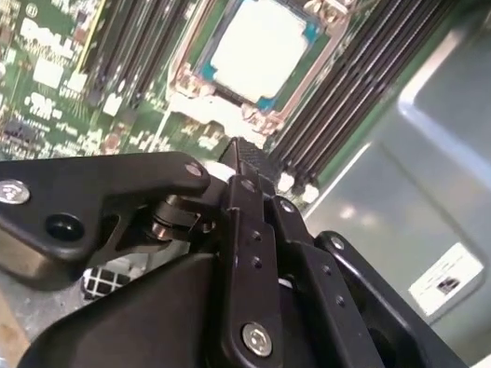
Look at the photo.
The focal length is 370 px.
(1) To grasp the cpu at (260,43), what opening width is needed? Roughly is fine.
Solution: 4 cm
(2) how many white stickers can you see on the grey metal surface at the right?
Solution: there's one white sticker there.
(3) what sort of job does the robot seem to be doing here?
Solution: working on a computer motherboard
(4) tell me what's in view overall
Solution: a black jointed gripper reaches up from the bottom of the view toward a green circuit board. the board has a shiny square processor in a socket, with long dark memory slots on both sides of it. a bare grey metal surface fills most of the right side.
